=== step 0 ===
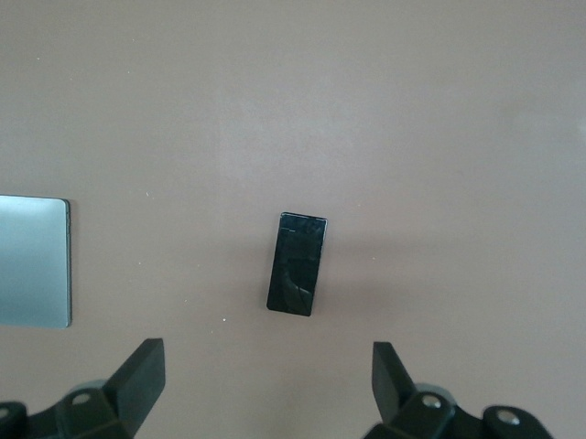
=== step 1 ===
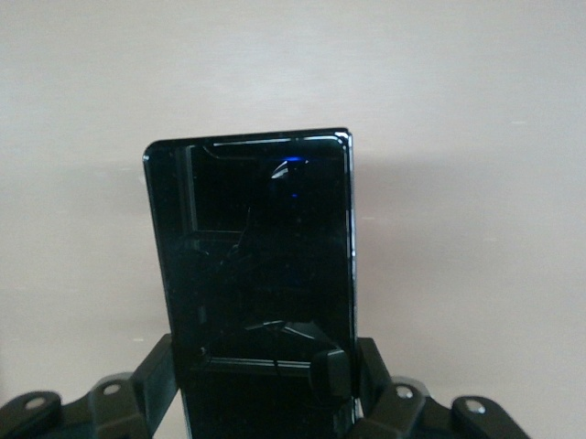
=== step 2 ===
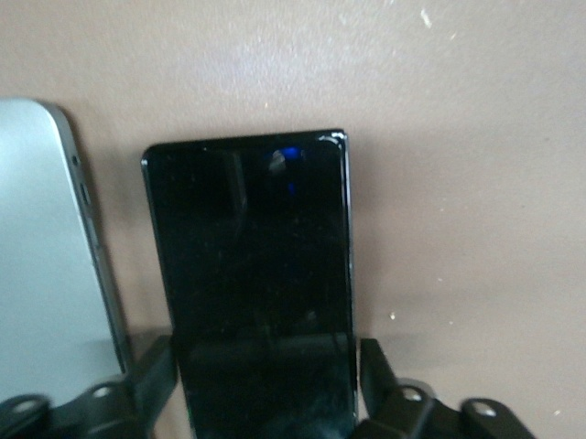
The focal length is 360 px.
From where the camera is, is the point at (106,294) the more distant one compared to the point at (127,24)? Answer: Yes.
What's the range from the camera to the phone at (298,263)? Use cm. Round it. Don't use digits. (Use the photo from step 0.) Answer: Fifty-five centimetres.
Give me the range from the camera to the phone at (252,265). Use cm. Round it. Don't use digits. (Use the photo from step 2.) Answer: Twelve centimetres.
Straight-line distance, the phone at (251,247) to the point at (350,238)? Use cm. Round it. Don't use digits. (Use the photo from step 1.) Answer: Three centimetres.
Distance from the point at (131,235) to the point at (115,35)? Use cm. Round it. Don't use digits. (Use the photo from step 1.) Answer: Twelve centimetres.
